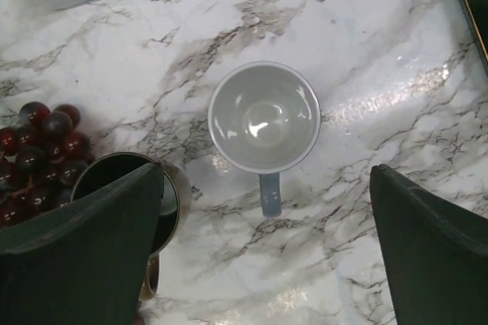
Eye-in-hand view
1. Suppose a haze effect is added that grows stronger toward the top of the picture; which of the dark gold-rimmed cup or the upright grey mug looks hazier?
The upright grey mug.
2. Scanning sideways across the image, starting from which edge, left or right, would the dark gold-rimmed cup turn up later?
Right.
3. If air were blown at the dark gold-rimmed cup from the outside inward toward the photo's middle, which way would the dark gold-rimmed cup be pushed, left or right?
Right.
